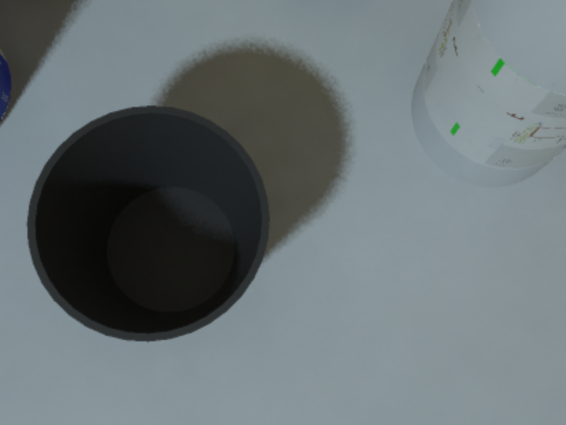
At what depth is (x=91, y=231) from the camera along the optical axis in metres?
0.434

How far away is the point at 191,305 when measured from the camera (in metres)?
0.450

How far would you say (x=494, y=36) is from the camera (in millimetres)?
313

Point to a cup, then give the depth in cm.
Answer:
(148, 224), 45.7 cm

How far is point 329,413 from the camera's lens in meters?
0.446

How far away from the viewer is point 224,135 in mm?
384

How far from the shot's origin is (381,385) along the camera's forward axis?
44.8 cm

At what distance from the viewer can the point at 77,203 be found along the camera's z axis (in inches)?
16.29

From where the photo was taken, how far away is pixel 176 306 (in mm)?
450
